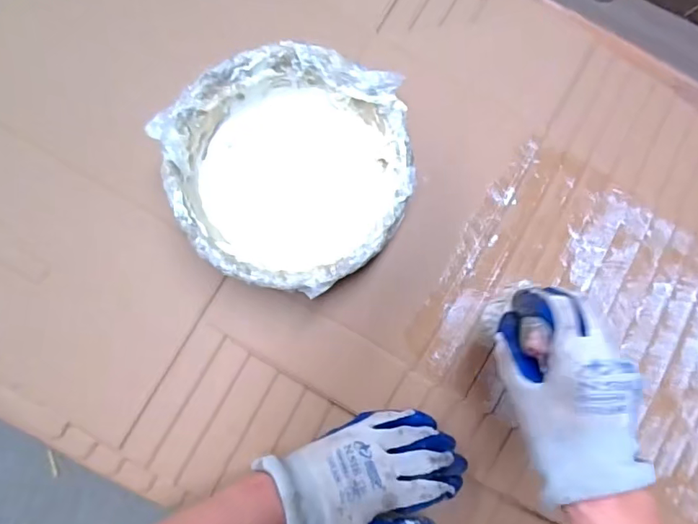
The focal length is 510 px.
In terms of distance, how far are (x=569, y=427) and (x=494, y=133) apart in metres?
0.278

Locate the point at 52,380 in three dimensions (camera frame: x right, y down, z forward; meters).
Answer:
(-0.263, 0.105, 0.452)

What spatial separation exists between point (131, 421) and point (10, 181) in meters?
0.237

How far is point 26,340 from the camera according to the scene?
456mm

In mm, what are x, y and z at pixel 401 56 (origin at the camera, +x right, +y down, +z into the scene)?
(50, -197, 492)

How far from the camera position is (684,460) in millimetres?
513

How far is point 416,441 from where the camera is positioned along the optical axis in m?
0.434

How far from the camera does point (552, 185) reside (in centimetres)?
49.4

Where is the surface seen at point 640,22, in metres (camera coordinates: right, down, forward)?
(0.773, -0.634, 1.372)

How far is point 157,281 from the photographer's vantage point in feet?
1.523

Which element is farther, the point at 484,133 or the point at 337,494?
the point at 484,133

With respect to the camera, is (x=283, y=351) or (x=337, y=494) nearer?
(x=337, y=494)

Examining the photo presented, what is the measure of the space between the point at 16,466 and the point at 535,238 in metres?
1.223

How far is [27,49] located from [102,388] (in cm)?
31.2

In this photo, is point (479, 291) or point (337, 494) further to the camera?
point (479, 291)

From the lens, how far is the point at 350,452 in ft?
1.391

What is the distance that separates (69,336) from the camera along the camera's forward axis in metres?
0.455

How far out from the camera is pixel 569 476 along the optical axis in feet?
1.034

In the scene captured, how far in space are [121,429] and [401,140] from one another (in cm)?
34.5

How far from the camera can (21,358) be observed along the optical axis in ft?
1.496

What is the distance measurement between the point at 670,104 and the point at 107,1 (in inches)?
22.61
